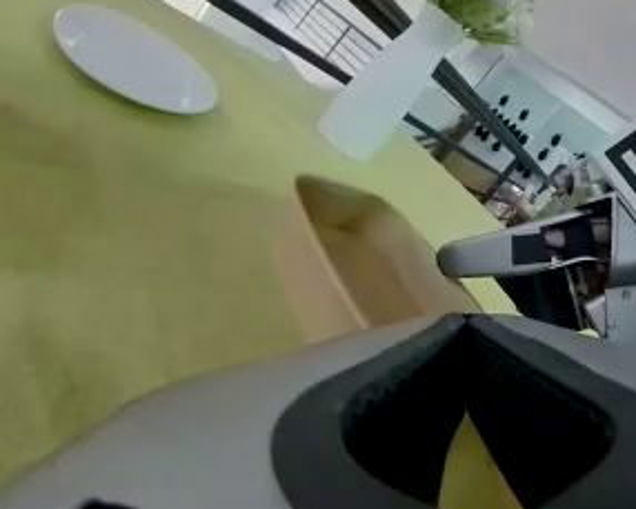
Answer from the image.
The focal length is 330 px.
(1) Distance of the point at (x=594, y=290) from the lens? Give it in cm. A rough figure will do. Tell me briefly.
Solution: Measured from the camera, the point at (x=594, y=290) is 19 cm away.
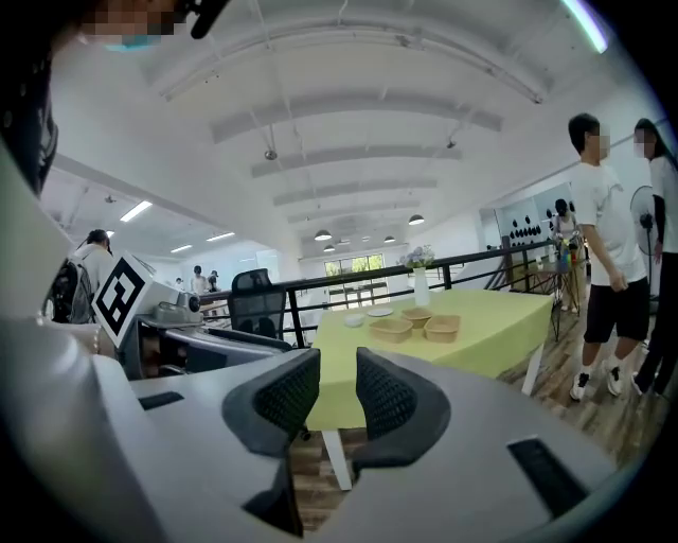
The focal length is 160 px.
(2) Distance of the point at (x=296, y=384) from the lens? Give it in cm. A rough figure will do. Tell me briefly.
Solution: Measured from the camera, the point at (x=296, y=384) is 8 cm away.
